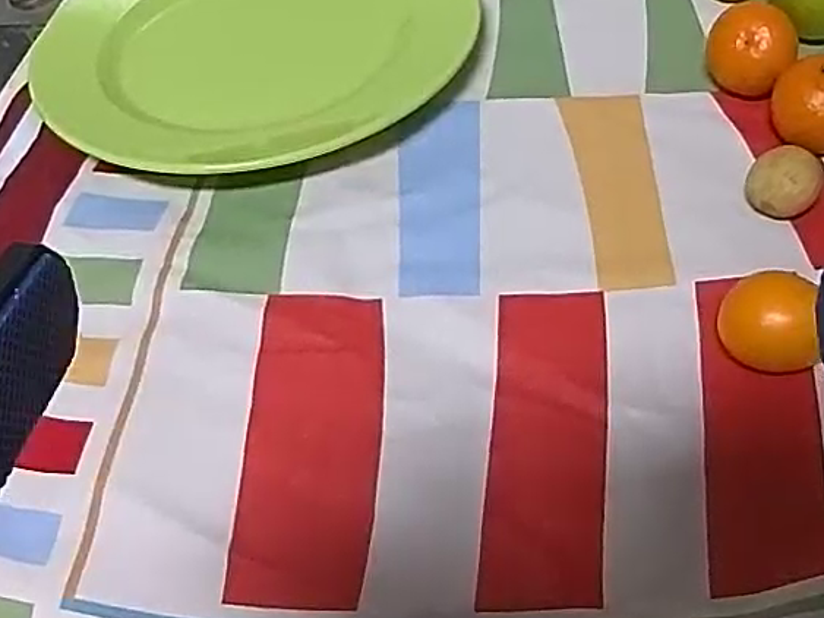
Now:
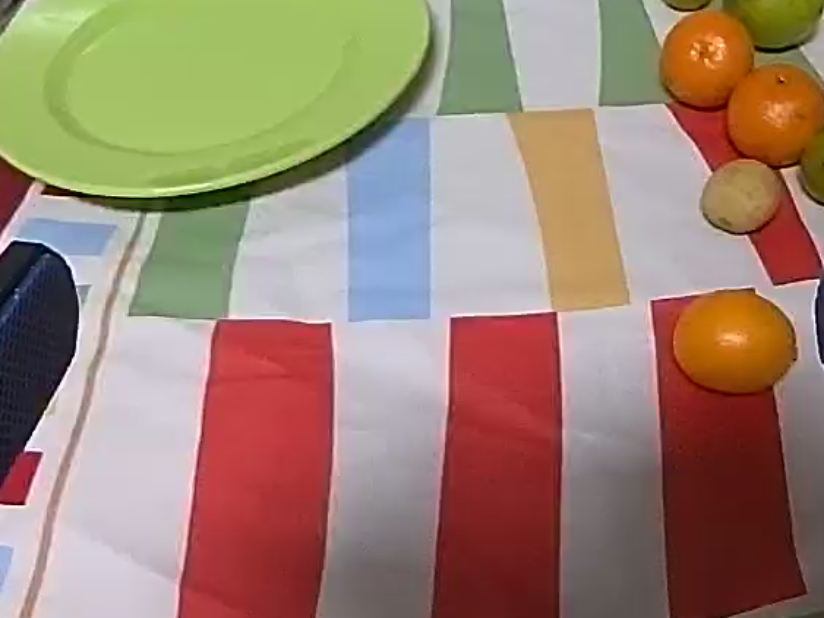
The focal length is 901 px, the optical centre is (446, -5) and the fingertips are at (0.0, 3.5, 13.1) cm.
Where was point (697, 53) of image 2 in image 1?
[742, 42]
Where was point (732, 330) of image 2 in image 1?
[775, 310]
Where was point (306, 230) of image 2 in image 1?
[358, 207]
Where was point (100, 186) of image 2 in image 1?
[153, 163]
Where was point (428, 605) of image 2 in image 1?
[473, 575]
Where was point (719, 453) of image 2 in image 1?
[760, 430]
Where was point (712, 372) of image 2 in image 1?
[754, 351]
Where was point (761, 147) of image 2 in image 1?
[804, 134]
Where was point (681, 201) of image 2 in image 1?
[725, 185]
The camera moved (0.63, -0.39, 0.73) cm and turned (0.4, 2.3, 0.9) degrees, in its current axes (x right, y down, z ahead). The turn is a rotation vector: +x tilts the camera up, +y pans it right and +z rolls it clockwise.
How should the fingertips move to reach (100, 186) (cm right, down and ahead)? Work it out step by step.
Same point in image 1: (153, 163)
Lens distortion: too large to triangulate
Depth by eye ≈ 32.4 cm
Right of the camera ≈ -13.4 cm
Down from the camera ≈ 7.4 cm
From the fingertips = (right, down, depth) - fingertips = (-13.4, 7.4, 32.4) - (0.0, 3.5, 13.1) = (-13.4, 3.9, 19.3) cm
Would closing now pinch that exact spot? no
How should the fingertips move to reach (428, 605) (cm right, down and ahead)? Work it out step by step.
Same point in image 1: (473, 575)
Lens distortion: too large to triangulate
Depth by eye ≈ 20.0 cm
Right of the camera ≈ -0.5 cm
Down from the camera ≈ 16.2 cm
From the fingertips = (right, down, depth) - fingertips = (-0.5, 16.2, 20.0) - (0.0, 3.5, 13.1) = (-0.5, 12.7, 6.9) cm
Would closing now pinch that exact spot? no
